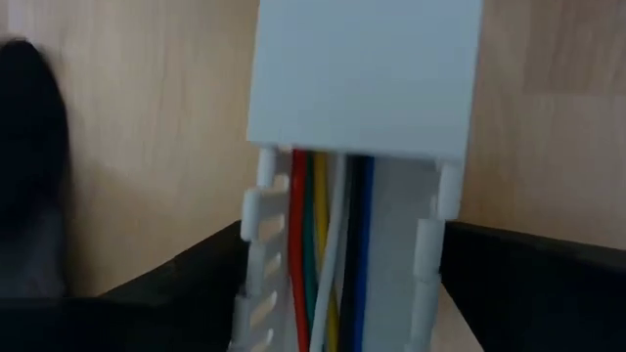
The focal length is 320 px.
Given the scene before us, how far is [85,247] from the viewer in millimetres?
162

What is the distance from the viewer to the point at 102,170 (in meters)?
0.158

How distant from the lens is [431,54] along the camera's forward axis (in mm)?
69

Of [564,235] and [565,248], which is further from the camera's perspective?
[564,235]

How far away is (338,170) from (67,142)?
0.149 m

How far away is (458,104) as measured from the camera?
0.067 m

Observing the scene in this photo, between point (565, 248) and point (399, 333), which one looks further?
point (399, 333)

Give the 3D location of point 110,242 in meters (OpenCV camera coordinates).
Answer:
(-0.102, 0.031, 0.157)

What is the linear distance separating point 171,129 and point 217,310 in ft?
0.324

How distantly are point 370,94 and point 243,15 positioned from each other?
0.090m

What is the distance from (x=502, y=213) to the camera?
10.5 cm

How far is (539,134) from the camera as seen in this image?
0.102 m

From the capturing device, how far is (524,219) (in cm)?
10.3

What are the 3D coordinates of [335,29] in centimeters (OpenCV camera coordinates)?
(0.5, -3.5, 7.4)

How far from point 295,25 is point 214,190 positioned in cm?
8.4

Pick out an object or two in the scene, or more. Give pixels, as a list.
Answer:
- cables [331, 245]

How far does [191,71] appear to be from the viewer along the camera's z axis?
0.142m

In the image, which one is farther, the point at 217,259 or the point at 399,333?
the point at 399,333
